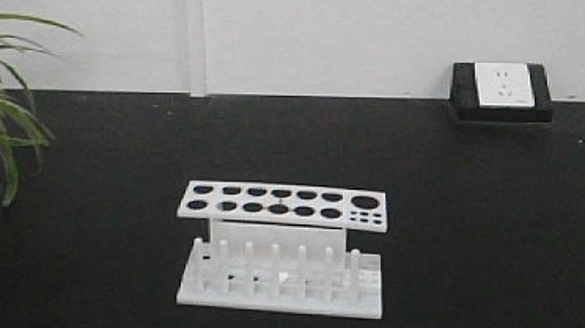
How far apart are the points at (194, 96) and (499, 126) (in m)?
0.503
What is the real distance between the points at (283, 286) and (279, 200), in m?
0.094
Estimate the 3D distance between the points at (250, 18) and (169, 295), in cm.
57.3
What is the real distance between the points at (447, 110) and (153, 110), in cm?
48.2
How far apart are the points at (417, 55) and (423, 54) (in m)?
0.010
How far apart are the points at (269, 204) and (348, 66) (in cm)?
51.7
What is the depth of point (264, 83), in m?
1.318
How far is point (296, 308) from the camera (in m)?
0.808
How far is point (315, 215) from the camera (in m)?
0.816
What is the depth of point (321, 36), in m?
1.274
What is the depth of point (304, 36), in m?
1.277
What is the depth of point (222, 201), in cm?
84.3
